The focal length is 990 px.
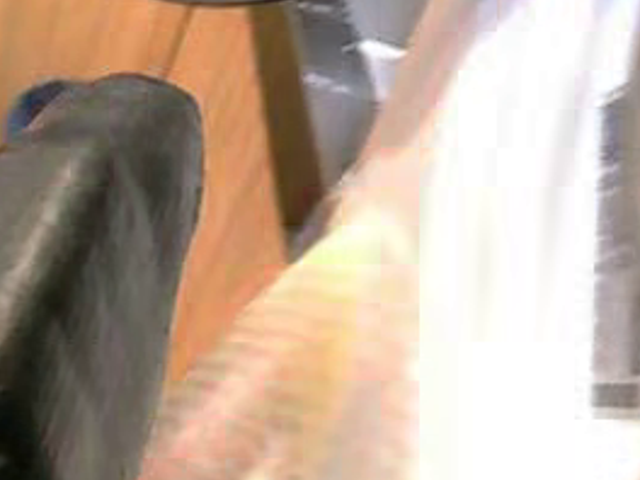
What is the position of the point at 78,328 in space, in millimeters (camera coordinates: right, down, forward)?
(-16, 6, 67)

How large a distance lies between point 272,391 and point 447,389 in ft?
0.304

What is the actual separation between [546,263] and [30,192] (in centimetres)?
21.3

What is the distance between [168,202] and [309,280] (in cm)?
27.6

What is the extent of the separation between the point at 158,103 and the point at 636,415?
0.179m

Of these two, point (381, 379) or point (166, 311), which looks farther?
point (381, 379)

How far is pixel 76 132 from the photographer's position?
0.079 metres

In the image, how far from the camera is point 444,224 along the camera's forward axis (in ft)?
0.956

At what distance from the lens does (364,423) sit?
29.5 cm

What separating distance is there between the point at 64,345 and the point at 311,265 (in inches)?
11.85

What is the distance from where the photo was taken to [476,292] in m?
0.278

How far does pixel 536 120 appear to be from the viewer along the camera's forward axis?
10.92 inches

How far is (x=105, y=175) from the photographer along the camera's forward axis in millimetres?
75

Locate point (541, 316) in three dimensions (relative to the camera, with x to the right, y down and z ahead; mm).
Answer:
(60, 21, 265)

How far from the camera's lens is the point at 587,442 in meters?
0.244

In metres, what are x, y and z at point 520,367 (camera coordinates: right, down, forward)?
(0.054, 0.034, 0.264)

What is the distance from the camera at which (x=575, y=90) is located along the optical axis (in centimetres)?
27.1

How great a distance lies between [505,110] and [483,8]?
3.6 cm

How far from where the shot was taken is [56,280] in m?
0.066

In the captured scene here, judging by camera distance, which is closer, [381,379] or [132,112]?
[132,112]
